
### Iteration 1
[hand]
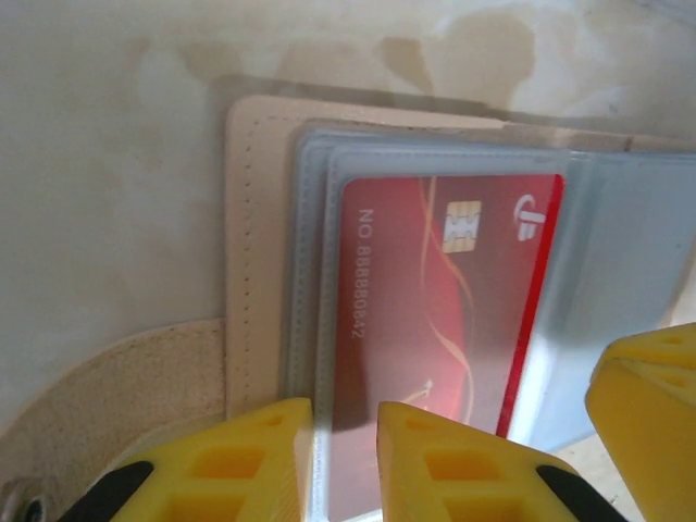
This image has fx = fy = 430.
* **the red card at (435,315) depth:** 9.9 cm
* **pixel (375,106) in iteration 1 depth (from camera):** 8.4 cm
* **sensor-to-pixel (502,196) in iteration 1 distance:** 9.6 cm

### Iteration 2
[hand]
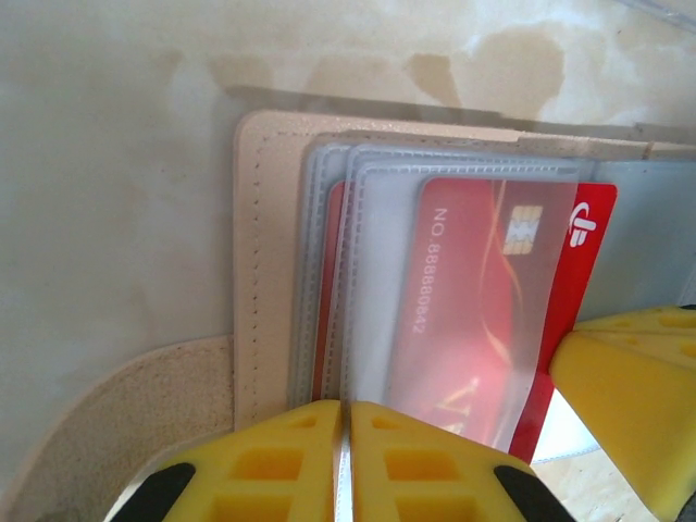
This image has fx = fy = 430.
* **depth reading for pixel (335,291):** 8.5 cm
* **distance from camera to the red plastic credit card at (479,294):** 9.5 cm
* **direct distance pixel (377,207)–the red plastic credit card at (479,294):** 3.3 cm
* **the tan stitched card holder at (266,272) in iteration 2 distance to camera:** 8.0 cm
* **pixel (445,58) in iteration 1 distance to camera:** 8.7 cm
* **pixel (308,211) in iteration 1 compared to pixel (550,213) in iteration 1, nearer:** pixel (308,211) in iteration 1
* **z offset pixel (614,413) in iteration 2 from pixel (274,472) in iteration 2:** 2.4 cm
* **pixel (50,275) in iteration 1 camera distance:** 7.0 cm
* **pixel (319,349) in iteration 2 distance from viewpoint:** 8.9 cm
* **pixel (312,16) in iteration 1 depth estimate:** 7.3 cm
